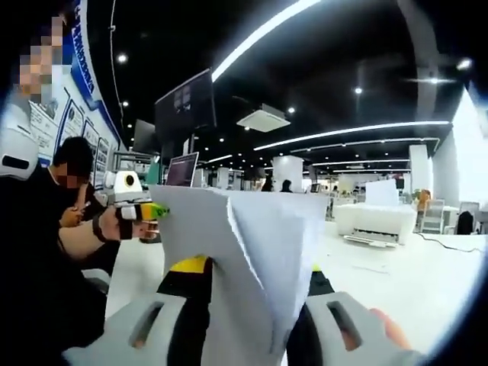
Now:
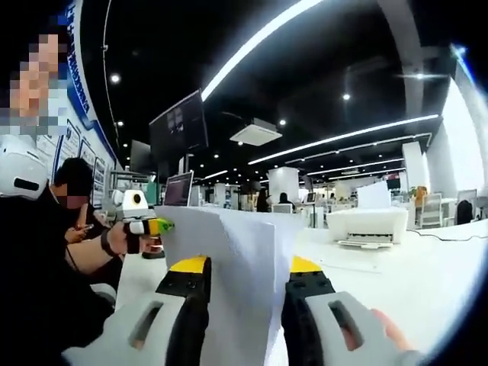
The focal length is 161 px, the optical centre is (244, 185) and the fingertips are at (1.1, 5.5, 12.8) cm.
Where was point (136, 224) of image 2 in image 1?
[127, 209]
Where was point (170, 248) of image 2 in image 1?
[167, 235]
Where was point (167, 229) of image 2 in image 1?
[161, 215]
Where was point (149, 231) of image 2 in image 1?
[142, 216]
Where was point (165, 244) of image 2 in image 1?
[163, 231]
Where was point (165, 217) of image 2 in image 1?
[160, 201]
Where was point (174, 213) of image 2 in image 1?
[177, 194]
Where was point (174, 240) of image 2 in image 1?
[174, 228]
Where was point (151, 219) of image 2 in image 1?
[144, 204]
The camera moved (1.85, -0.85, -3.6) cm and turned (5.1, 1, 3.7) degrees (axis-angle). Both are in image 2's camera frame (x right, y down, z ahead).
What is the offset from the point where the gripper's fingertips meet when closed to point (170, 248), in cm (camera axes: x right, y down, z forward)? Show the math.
In image 1: (167, 235)
Lens distortion: too large to triangulate
Estimated depth ≈ 26.9 cm
Right of the camera ≈ -14.3 cm
Down from the camera ≈ 12.2 cm
From the fingertips = (right, down, depth) − fingertips = (-14.3, 12.2, 26.9) − (1.1, 5.5, 12.8) = (-15.4, 6.7, 14.1) cm
Would the fingertips close on that exact spot? no
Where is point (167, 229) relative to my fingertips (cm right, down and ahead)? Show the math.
In image 1: (161, 215)
Lens distortion: too large to triangulate
Estimated depth ≈ 25.5 cm
Right of the camera ≈ -13.7 cm
Down from the camera ≈ 7.9 cm
From the fingertips = (right, down, depth) − fingertips = (-13.7, 7.9, 25.5) − (1.1, 5.5, 12.8) = (-14.8, 2.4, 12.7) cm
Would the fingertips close on that exact spot? no
